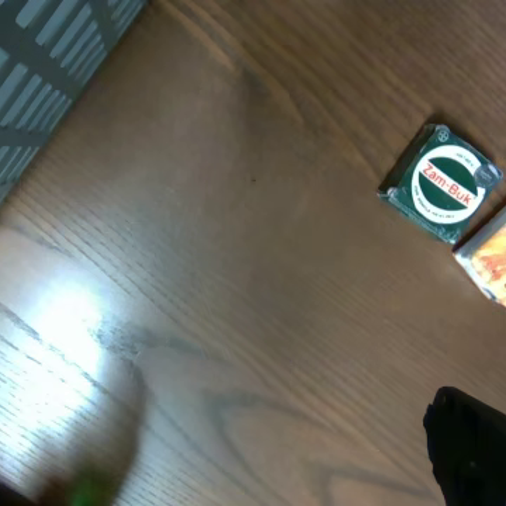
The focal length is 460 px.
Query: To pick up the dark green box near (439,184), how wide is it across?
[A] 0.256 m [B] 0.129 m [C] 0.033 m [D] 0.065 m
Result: D
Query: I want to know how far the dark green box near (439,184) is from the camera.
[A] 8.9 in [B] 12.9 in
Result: B
